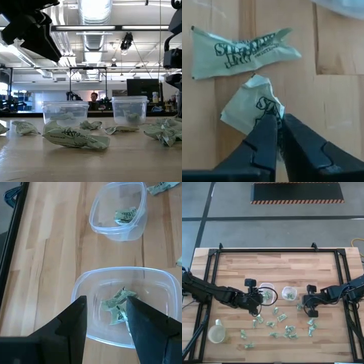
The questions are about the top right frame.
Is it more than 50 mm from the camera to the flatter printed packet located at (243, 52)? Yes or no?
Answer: yes
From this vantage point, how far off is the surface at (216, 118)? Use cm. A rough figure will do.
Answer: 12 cm
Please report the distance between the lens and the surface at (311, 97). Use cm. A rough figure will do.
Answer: 13 cm
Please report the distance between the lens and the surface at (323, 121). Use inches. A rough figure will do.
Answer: 5 in
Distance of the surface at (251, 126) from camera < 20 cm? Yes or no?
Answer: yes
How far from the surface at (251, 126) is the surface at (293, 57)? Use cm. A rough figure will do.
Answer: 4 cm
